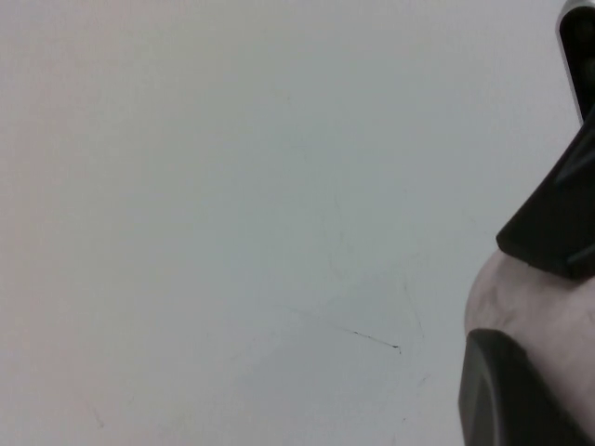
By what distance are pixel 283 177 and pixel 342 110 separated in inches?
2.61

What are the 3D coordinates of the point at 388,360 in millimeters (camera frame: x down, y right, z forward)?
(94, 64, 406)

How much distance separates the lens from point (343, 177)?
41.0 centimetres

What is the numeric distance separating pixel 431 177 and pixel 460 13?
124 mm

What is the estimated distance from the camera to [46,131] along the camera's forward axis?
0.390 meters

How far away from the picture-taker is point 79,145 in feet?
1.285

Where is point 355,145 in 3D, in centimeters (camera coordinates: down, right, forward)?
(-6.1, 4.1, 41.3)

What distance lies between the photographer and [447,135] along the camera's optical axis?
42.0 centimetres

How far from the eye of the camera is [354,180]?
41.1 centimetres

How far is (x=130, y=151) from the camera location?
396 mm

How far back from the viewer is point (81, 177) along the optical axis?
391mm

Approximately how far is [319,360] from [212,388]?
77 millimetres

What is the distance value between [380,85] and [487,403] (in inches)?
13.71

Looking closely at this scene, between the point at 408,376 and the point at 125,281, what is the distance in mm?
211

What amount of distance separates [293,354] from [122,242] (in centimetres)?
14.2

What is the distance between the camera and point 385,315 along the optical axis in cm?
40.7

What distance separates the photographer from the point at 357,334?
1.327ft

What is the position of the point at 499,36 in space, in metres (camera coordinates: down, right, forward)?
(-0.144, 0.149, 0.426)
